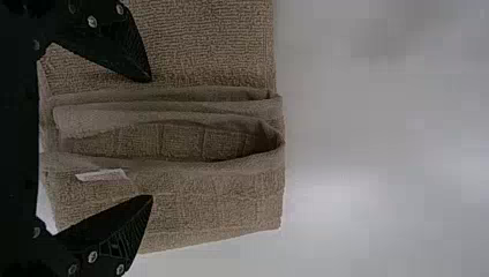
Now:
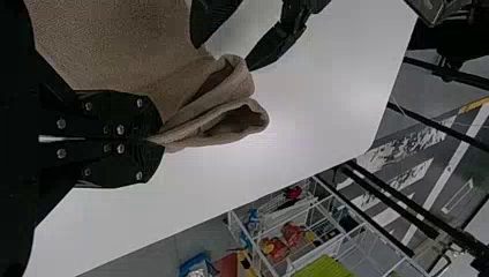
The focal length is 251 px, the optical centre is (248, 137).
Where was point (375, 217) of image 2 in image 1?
out of view
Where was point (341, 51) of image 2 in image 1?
out of view
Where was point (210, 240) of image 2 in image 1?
out of view
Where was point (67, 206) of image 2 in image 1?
out of view
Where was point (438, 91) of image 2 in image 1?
out of view
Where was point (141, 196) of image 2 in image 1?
out of view
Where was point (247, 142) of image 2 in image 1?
[350, 240]
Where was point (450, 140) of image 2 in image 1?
out of view
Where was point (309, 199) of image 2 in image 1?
out of view
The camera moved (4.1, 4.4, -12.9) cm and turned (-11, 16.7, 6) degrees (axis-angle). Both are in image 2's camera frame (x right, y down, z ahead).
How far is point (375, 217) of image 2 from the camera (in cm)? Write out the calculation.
Match in image 1: out of view, so can't triangulate
Estimated depth ~ 388.1 cm
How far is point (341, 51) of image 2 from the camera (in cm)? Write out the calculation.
Match in image 1: out of view, so can't triangulate
Estimated depth ~ 48.7 cm
